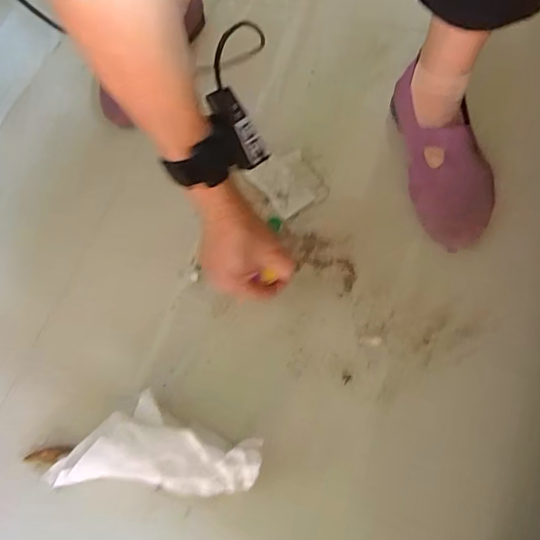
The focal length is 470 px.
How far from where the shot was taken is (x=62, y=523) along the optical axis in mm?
458

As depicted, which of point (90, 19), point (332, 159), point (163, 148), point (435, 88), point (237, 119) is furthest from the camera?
point (332, 159)

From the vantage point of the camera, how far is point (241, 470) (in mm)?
397

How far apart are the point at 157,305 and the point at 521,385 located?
385 millimetres

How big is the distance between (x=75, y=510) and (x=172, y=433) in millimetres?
156

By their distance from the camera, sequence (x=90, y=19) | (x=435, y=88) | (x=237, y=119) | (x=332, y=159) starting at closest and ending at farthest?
1. (x=90, y=19)
2. (x=237, y=119)
3. (x=435, y=88)
4. (x=332, y=159)

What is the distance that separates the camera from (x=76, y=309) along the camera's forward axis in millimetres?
502

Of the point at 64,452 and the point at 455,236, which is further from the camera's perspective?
the point at 455,236

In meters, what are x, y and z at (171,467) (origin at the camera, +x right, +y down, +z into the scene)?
(-0.084, 0.168, 0.396)

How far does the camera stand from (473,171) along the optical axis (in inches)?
19.54

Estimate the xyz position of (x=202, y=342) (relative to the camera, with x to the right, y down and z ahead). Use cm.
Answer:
(-7.0, 7.5, 48.1)

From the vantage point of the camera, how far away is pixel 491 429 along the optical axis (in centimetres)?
47.2

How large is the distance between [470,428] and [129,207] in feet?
1.468

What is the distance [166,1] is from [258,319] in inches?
11.74

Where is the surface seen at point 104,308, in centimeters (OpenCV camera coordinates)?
(-17.8, 4.1, 50.1)

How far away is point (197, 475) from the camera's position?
39.5cm

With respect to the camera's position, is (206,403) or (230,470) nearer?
(230,470)

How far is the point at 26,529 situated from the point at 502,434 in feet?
1.543

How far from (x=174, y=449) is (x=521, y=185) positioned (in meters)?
0.469

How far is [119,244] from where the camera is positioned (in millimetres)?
533

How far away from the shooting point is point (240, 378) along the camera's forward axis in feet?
1.528

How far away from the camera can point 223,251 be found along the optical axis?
0.397 meters

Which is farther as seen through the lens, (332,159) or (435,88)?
(332,159)
